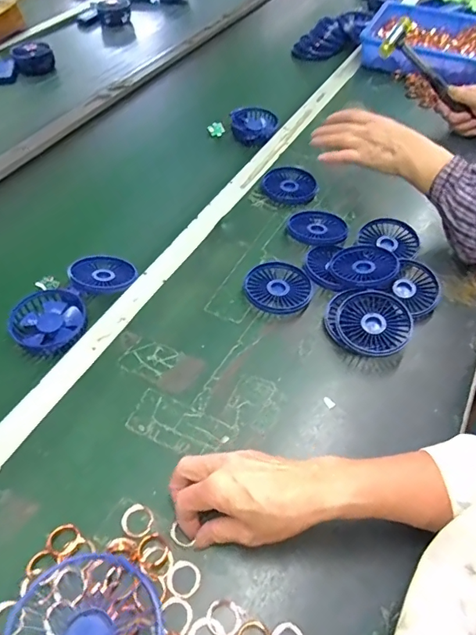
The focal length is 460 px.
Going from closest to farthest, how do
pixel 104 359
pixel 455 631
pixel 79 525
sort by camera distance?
pixel 455 631 < pixel 79 525 < pixel 104 359

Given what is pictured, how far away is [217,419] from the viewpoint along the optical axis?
48.8 cm

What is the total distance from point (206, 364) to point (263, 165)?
1.315 ft

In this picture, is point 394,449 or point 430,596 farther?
point 394,449

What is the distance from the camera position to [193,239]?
25.97 inches

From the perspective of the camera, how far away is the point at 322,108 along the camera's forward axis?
90.8cm

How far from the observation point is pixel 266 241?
0.66m

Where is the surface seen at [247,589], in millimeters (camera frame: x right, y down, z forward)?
(8, 234, 391)

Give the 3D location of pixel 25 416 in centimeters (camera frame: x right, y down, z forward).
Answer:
(-22.4, 10.5, 49.0)

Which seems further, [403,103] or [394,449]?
[403,103]

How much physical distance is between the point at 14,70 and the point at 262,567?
1.12 m

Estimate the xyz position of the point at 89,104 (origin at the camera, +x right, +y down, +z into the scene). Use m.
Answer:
(-0.298, -0.427, 0.936)

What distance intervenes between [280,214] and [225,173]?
7.78 inches

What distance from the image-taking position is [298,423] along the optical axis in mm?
487

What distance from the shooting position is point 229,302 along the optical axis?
58.3cm

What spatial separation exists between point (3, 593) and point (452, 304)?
57.4cm

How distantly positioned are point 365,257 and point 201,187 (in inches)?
14.88

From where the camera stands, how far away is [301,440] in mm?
475

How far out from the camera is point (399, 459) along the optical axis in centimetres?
37.8

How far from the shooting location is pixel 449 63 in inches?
37.55

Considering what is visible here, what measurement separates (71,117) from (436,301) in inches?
30.46

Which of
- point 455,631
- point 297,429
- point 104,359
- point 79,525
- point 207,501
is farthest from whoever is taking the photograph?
point 104,359
